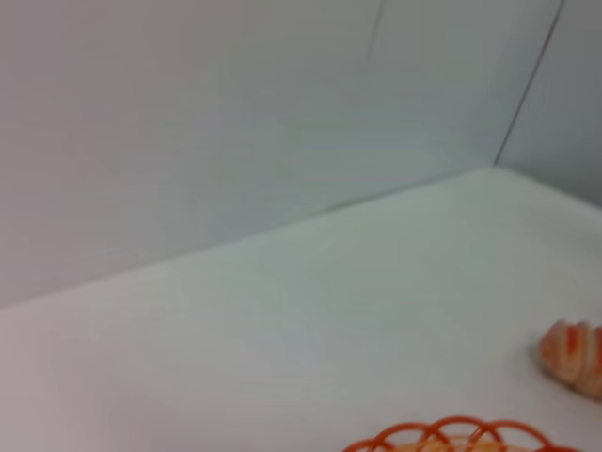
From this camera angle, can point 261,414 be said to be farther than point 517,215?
No

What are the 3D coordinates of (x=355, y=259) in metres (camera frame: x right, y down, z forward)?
(0.052, 0.027, 0.495)

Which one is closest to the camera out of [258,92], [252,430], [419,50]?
[252,430]

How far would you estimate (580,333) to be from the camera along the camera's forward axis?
1.323 ft

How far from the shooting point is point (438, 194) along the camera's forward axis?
0.660 metres

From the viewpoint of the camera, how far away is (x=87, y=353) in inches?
14.17

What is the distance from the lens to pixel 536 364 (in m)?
0.421

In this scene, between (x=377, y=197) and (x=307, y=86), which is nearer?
(x=307, y=86)

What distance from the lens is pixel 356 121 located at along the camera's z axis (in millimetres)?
535

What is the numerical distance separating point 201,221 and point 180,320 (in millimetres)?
89

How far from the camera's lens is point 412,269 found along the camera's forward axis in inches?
19.64

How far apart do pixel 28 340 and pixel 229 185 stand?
18.0 cm

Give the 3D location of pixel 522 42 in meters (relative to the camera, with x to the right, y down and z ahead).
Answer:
(0.283, -0.231, 0.721)

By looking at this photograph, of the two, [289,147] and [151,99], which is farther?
[289,147]

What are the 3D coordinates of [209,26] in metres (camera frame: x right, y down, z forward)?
(-0.055, -0.129, 0.368)

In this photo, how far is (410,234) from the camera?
0.556 m

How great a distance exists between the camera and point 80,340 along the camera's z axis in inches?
14.46

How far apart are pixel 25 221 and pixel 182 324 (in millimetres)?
119

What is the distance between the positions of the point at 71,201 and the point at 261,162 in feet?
0.512

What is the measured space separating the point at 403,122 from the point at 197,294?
299 millimetres

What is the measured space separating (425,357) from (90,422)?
22.2cm

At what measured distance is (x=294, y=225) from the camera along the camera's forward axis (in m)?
0.527

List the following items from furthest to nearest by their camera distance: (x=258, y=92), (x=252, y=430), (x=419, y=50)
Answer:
(x=419, y=50) → (x=258, y=92) → (x=252, y=430)
